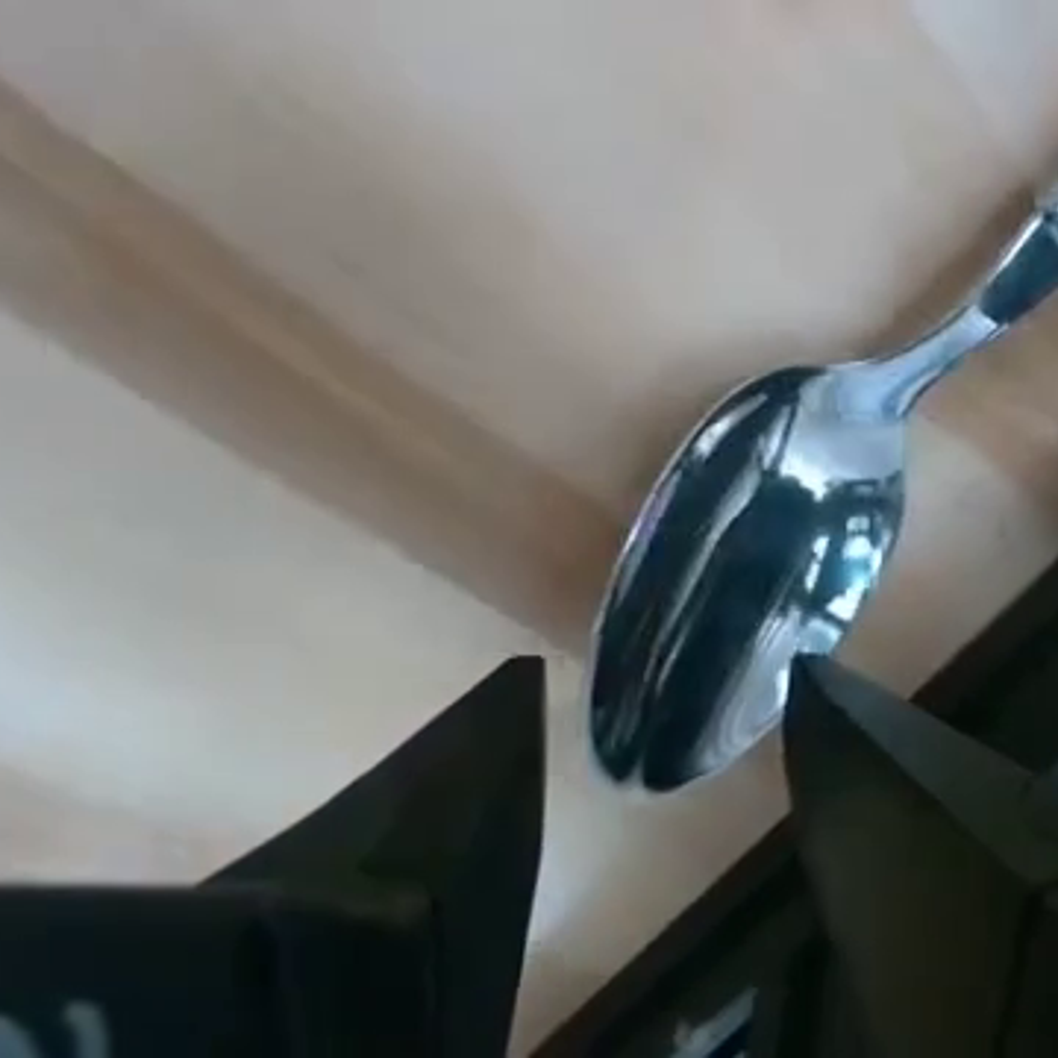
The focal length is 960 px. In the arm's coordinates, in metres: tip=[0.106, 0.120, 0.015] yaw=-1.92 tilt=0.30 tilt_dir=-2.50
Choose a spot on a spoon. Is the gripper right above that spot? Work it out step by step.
Spoon: pixel (756, 589)
Going straight down, the gripper lands at: (634, 626)
Gap right in the picture ≈ 0.016 m
Gap up in the picture ≈ 0.003 m
Picture right, in the arm's axes = (cos(yaw), sin(yaw)) = (cos(-1.92), sin(-1.92)) = (-0.342, -0.940)
Picture up, in the arm's axes = (-sin(yaw), cos(yaw)) = (0.940, -0.342)
Move = gap right × picture right + gap up × picture up = 0.016 × (-0.342, -0.940) + 0.003 × (0.940, -0.342) = (-0.003, -0.016) m
Goal = tip + move = (0.106, 0.120) + (-0.003, -0.016) = (0.103, 0.104) m
Length of the move = √((-0.003)² + (-0.016)²) = 0.016 m
Lined up (within 0.02 m)? 0.016 < 0.02, so yes
